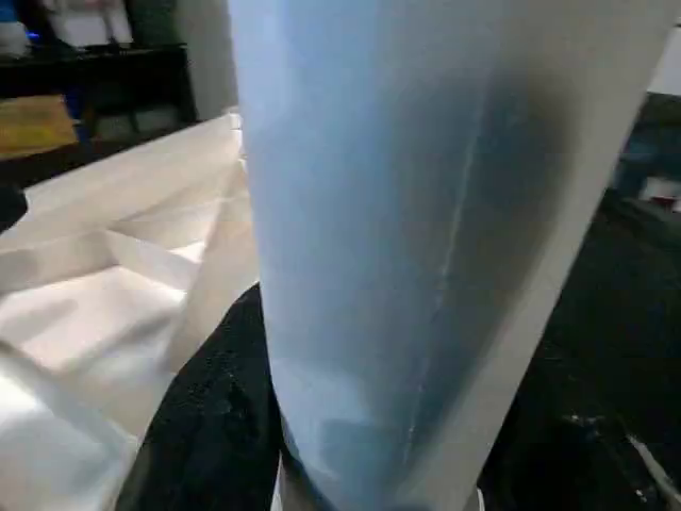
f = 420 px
Work out how far the surface at <253, 494> is from the camera's viewpoint. Measure in cm. A rough figure will do.
approximately 7 cm
How far away from the viewer does the held leg located at <426, 235> sit? Measure in cm. A rough figure will do.
approximately 4 cm
The surface at <341, 493> closer than the surface at <583, 277>?
yes
Give me the depth of the surface at <603, 471>. Measure in cm. A rough figure will do.
approximately 6 cm
From this vantage point, how far off is the surface at <241, 334>? Measure in cm. A rough figure will do.
approximately 8 cm
